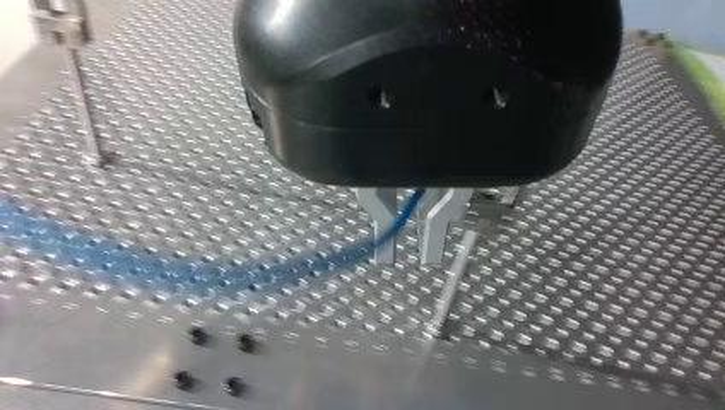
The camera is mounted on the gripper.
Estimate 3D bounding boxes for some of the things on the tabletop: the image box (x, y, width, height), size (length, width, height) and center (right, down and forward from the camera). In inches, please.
- metal rod: [431, 231, 48, 106]; [0.5, 0.2, 3.6]; [2.2, 2.1, 13.0] in

